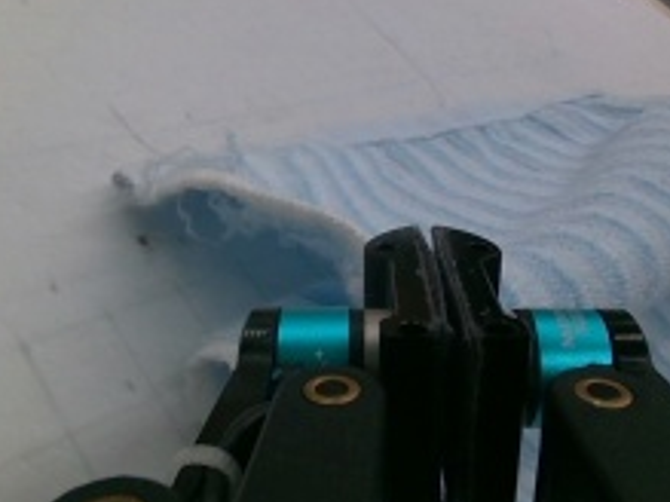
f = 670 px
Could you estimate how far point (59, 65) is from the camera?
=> around 21.6 cm
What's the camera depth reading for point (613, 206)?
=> around 21.1 cm
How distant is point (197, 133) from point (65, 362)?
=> around 9.5 cm
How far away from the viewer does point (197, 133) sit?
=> around 21.9 cm
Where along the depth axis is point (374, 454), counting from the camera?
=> around 6.2 cm
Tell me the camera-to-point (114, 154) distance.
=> around 19.8 cm
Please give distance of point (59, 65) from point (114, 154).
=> around 4.3 cm
